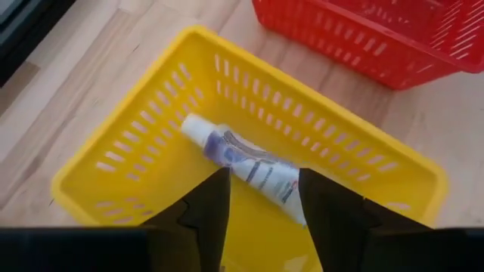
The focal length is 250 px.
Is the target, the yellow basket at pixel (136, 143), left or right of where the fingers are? left
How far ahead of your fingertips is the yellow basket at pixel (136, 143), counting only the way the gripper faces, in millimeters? about 33 millimeters
